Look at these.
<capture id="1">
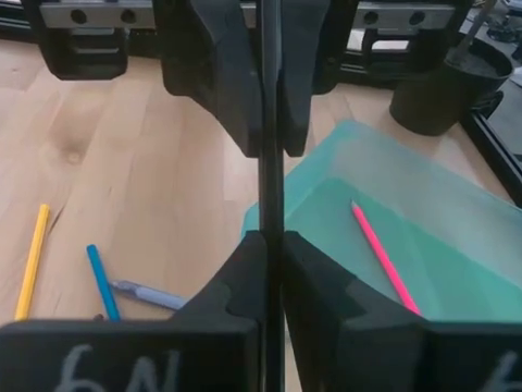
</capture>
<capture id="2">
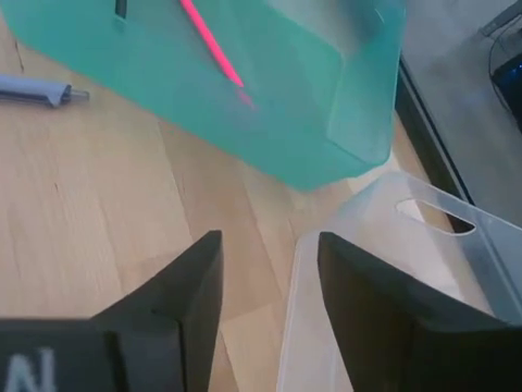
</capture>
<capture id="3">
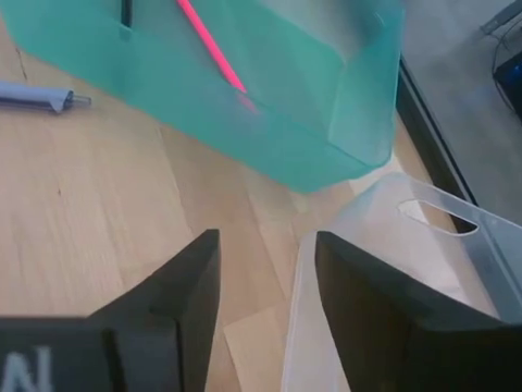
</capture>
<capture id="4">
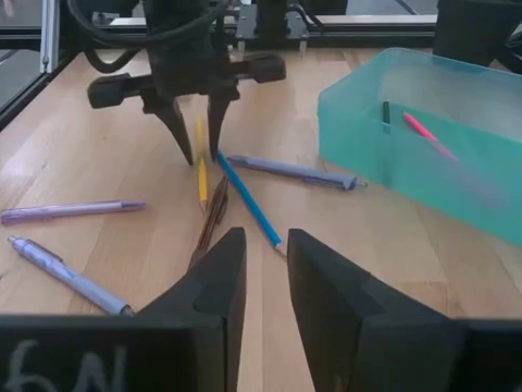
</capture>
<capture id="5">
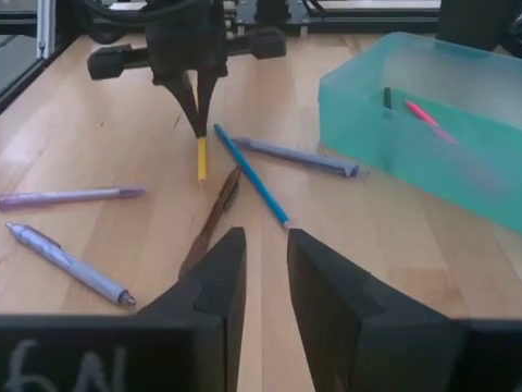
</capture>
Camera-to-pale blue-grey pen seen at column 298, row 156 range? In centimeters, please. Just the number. 36.0
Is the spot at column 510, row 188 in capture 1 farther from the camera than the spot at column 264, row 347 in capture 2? yes
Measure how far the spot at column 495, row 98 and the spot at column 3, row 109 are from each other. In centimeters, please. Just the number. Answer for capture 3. 240.0
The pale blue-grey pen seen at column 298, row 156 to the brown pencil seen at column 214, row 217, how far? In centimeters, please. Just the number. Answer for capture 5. 11.3
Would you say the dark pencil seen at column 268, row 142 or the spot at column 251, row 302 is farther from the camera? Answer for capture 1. dark pencil seen at column 268, row 142
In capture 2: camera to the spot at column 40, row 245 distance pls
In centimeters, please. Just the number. 17.7
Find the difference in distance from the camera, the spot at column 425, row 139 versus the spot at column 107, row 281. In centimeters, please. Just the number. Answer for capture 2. 15.6
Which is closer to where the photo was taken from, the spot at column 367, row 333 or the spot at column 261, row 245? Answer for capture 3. spot at column 367, row 333
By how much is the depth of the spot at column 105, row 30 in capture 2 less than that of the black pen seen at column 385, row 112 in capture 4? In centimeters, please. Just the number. 28.5
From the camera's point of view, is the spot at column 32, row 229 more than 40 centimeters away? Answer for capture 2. no
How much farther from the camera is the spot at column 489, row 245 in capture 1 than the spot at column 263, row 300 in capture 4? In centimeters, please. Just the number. 9.6
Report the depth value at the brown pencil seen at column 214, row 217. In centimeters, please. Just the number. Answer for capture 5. 30.0
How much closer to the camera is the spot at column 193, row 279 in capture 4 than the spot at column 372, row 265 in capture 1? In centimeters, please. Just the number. 25.9
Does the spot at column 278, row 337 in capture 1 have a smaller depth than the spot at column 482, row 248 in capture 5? yes
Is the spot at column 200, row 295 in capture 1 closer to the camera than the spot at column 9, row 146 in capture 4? yes
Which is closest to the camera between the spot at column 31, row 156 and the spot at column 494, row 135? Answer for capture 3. spot at column 31, row 156
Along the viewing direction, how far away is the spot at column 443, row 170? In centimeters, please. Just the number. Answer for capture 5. 31.5
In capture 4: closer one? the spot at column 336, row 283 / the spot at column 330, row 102 spot at column 336, row 283
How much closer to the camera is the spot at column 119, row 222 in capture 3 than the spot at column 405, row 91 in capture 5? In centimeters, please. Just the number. 27.2
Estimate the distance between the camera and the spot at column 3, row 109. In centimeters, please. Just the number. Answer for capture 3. 19.4
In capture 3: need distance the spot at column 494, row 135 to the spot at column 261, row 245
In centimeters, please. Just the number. 206.4
